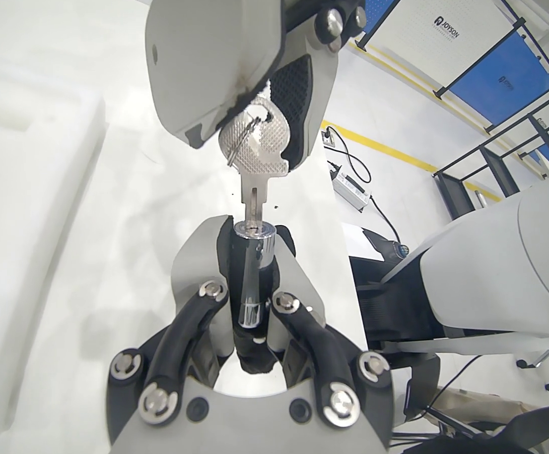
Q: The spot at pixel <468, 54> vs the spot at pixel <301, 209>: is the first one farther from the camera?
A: Yes.
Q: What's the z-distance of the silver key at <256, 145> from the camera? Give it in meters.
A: It's about 0.096 meters away.
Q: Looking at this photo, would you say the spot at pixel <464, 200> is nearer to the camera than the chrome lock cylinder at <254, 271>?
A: No.
